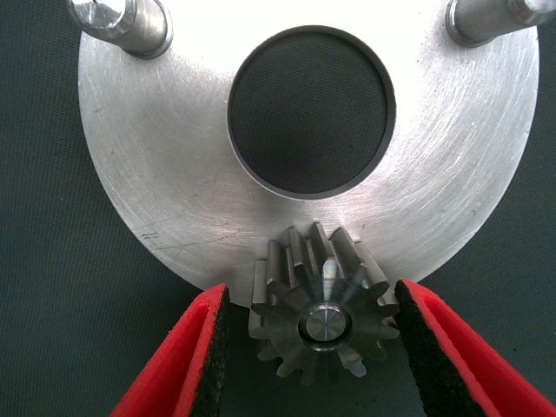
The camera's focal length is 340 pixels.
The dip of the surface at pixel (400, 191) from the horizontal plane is 2 degrees.
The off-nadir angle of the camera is 17 degrees.
